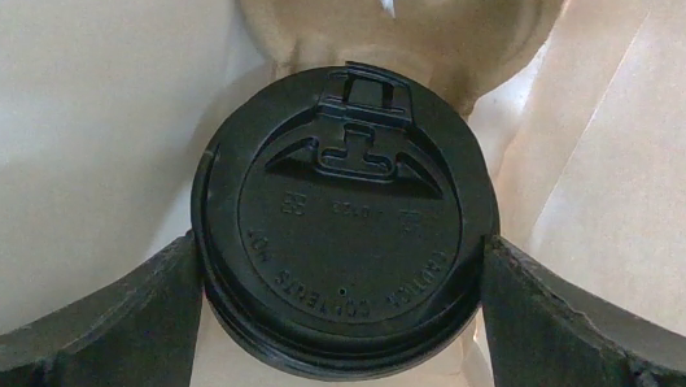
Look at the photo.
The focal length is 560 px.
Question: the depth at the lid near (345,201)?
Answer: 14.6 cm

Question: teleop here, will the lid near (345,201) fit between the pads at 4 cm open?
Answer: no

